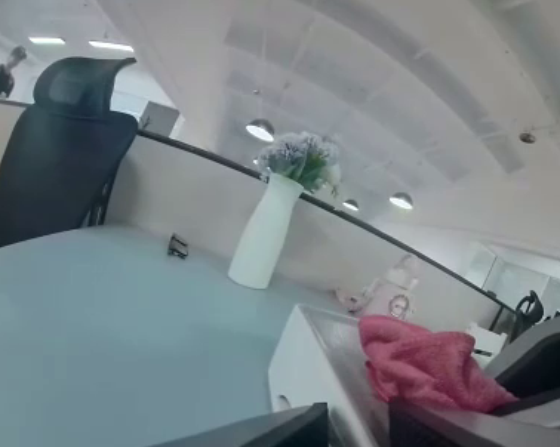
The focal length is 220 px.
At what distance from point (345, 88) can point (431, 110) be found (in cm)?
141.1

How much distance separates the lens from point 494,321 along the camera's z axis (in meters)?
0.76

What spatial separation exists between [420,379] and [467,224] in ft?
14.65

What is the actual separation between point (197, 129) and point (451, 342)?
559.5 cm

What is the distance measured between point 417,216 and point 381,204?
3.363ft

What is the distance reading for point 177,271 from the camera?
0.42 meters

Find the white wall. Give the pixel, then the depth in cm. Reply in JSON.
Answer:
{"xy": [353, 409], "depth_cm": 8.0}

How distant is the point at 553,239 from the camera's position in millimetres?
1641

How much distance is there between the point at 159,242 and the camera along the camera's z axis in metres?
0.56

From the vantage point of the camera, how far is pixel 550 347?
2.10 inches

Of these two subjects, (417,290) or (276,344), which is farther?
(417,290)

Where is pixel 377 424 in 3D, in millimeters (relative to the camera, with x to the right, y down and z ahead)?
(42, 98, 73)

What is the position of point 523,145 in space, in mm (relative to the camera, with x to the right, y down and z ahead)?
(3355, -1492, 2119)

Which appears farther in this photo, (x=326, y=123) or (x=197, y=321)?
(x=326, y=123)

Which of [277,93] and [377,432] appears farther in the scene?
[277,93]

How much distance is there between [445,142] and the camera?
10.443 feet

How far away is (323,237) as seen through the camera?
67.1 centimetres

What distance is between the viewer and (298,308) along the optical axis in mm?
178
